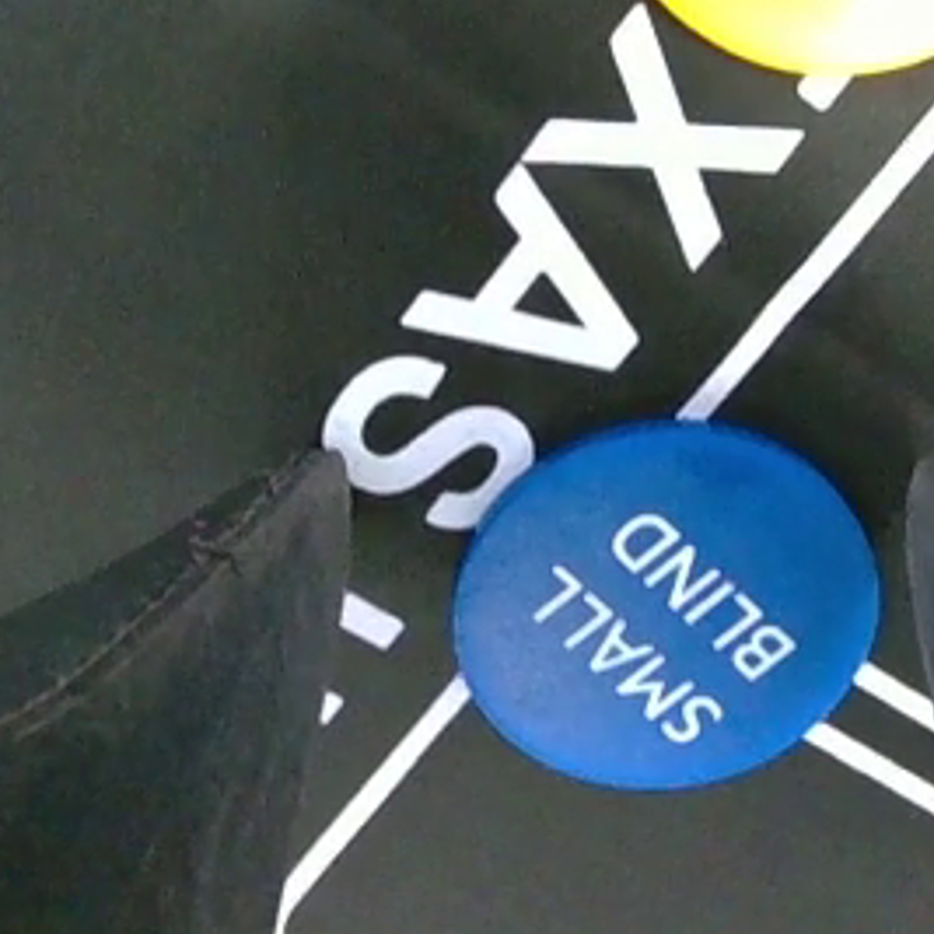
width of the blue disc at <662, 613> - 5 centimetres.
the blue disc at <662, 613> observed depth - 16 centimetres.
